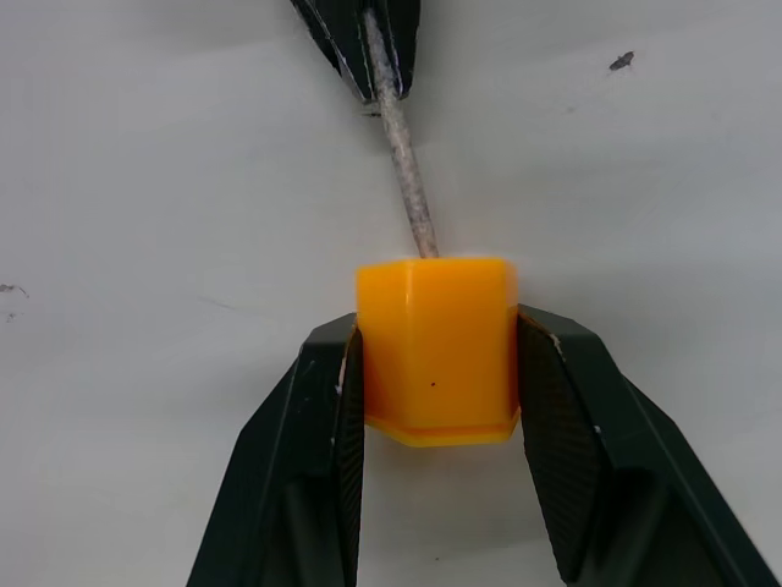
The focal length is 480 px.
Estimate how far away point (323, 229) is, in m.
0.109
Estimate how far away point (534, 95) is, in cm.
11.4
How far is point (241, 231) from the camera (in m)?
0.110
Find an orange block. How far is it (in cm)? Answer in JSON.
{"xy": [435, 317], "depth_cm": 8.2}
